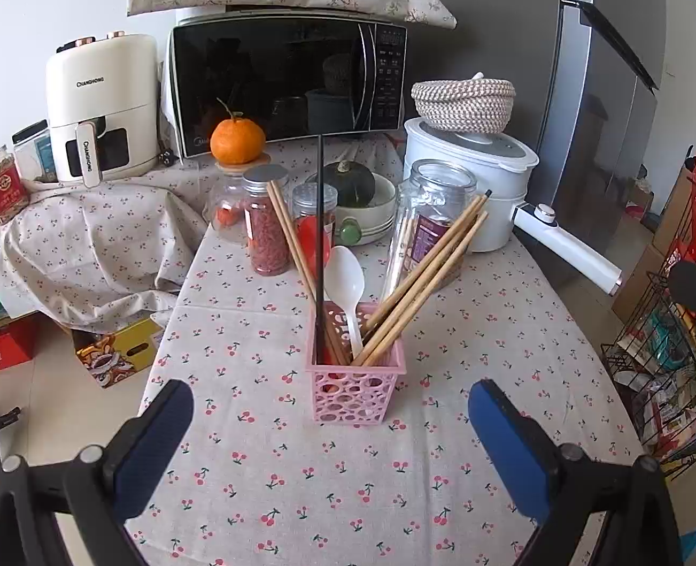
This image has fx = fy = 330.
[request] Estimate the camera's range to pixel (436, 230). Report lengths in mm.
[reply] 385 mm.
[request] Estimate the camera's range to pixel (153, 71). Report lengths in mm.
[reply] 436 mm.
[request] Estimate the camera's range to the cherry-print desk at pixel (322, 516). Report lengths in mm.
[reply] 226 mm.
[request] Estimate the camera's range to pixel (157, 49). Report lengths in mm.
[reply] 437 mm.
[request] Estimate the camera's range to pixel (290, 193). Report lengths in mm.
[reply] 400 mm.
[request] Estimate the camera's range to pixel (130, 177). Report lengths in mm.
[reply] 494 mm.
